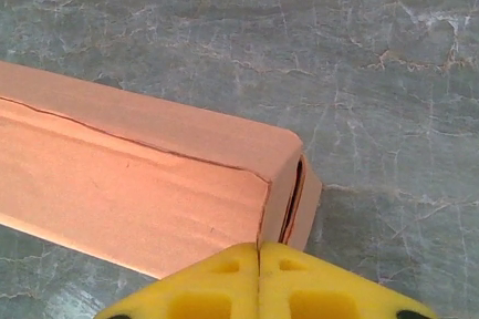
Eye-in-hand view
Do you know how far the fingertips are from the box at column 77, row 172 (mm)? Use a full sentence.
Measured from the fingertips, the box at column 77, row 172 is 58 millimetres away.
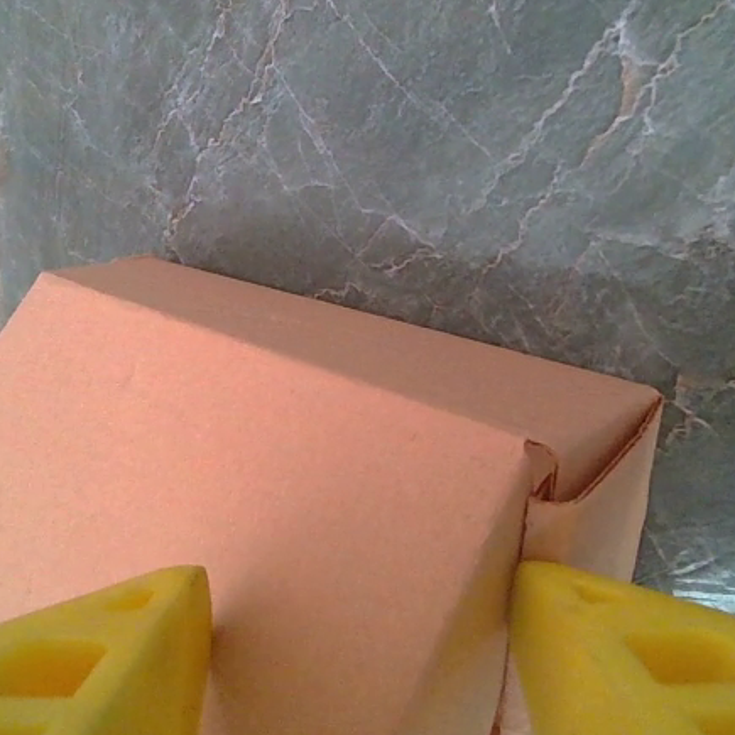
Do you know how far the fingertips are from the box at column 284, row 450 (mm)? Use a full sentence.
Measured from the fingertips, the box at column 284, row 450 is 24 millimetres away.
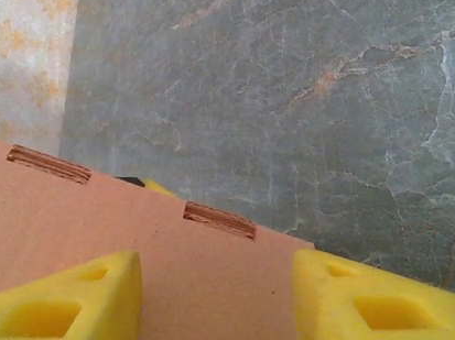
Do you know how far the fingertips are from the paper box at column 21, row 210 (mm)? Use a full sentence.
Measured from the fingertips, the paper box at column 21, row 210 is 46 millimetres away.
